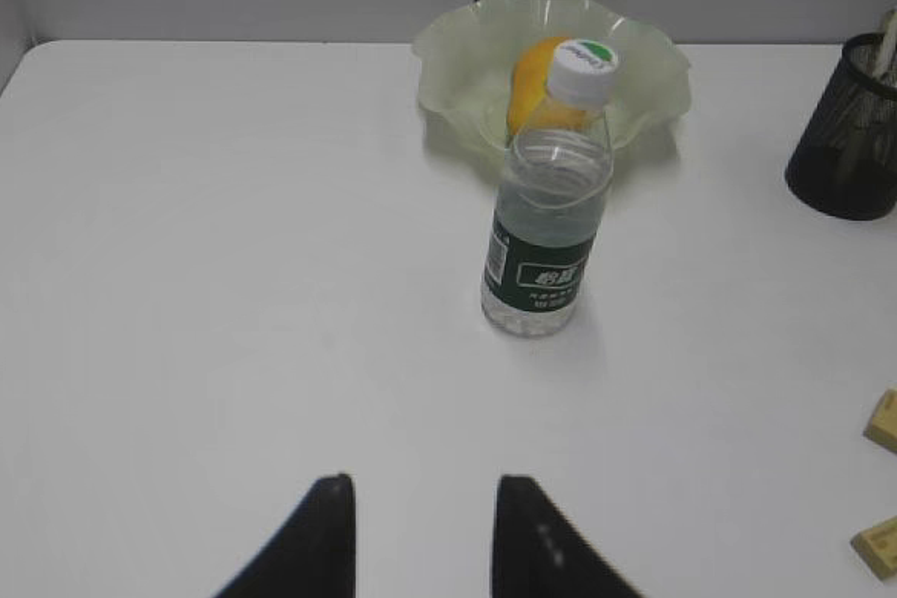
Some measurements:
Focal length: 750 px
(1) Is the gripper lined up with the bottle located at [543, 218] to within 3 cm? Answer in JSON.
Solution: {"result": false}
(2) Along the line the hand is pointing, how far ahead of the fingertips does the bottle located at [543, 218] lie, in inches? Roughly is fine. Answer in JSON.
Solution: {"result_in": 11}
